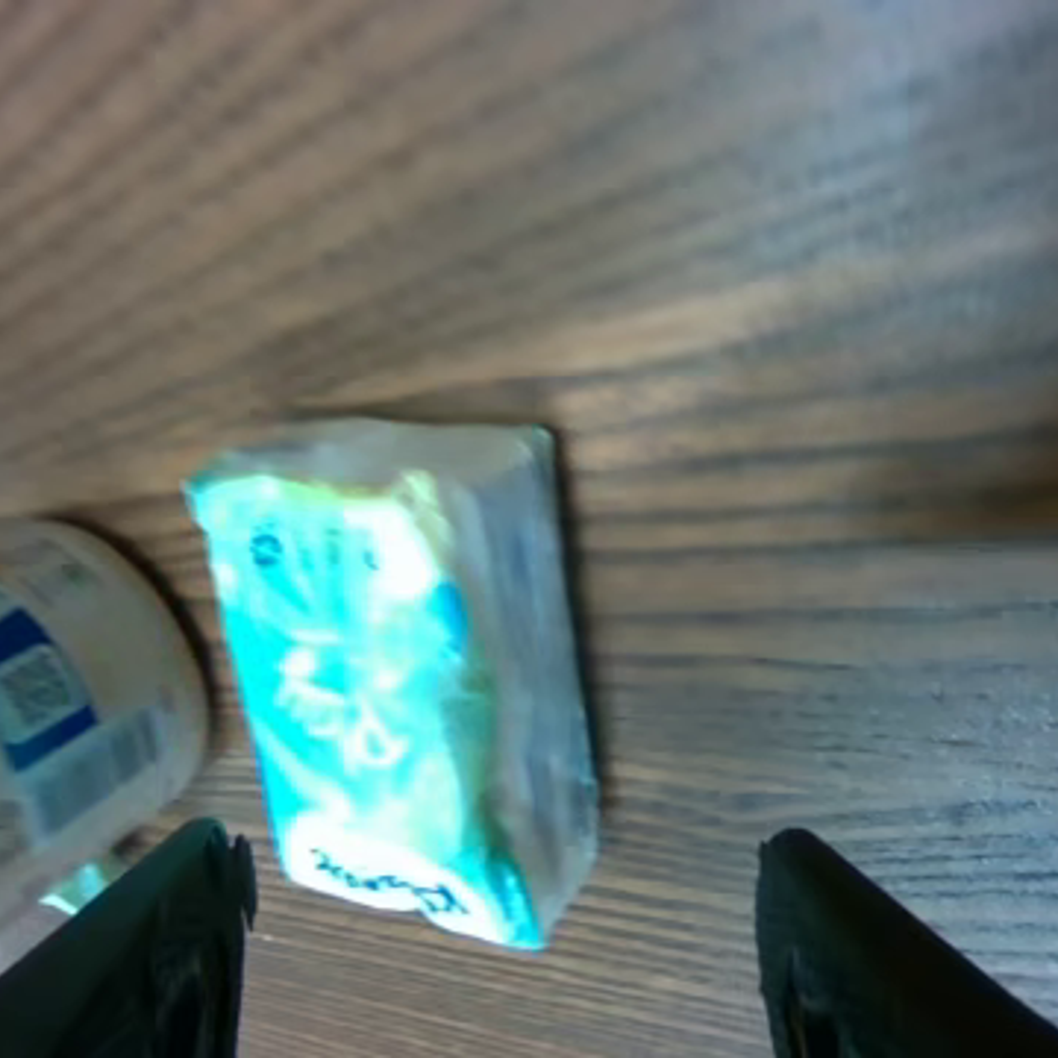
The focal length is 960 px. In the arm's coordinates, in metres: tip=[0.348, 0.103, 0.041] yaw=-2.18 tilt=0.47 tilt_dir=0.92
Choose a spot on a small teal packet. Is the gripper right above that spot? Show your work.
Small teal packet: at (401, 692)
Going straight down, the gripper lands at: (685, 644)
Offset right in the picture ≈ -0.028 m
Offset up in the picture ≈ 0.000 m
Picture right, in the arm's axes = (cos(yaw), sin(yaw)) = (cos(-2.18), sin(-2.18)) = (-0.572, -0.820)
Picture up, in the arm's axes = (-sin(yaw), cos(yaw)) = (0.820, -0.572)
Move = offset right · picture right + offset up · picture up = -0.028 · (-0.572, -0.820) + 0.000 · (0.820, -0.572) = (0.016, 0.023) m
Target = tip + move = (0.348, 0.103) + (0.016, 0.023) = (0.364, 0.126) m
Length of the move = √(0.016² + 0.023²) = 0.028 m
Lined up (within 0.02 m)? 0.028 ≥ 0.02, so no
